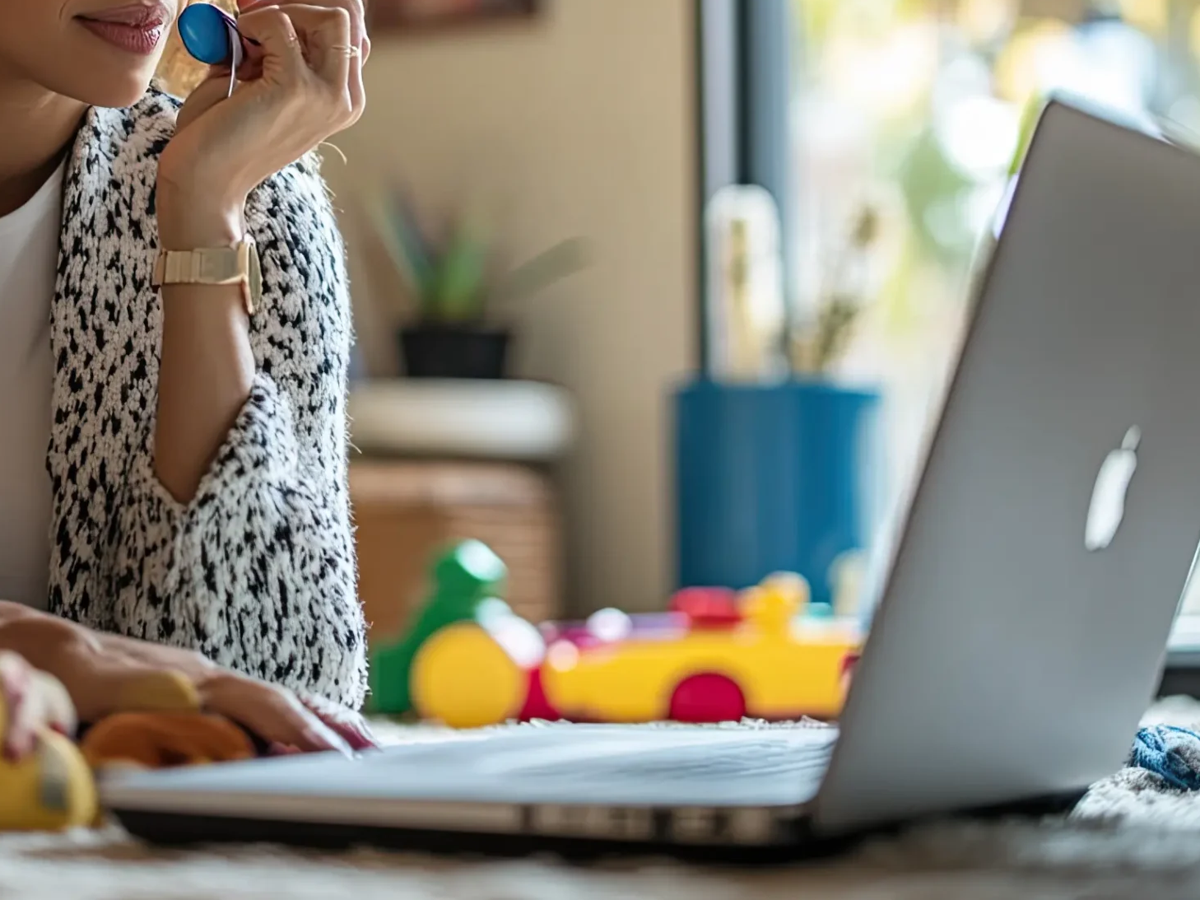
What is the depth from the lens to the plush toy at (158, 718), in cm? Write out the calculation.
Opposite edges: (81, 747), (256, 747)
Physical size across the line of sight ≈ 8.0 cm
Size in pixels = 256 - 81 = 175 px
Focal length ≈ 2200 px
Depth = focal length * physical size / size in pixels = 2200 * 8.0 / 175 = 100.6 cm
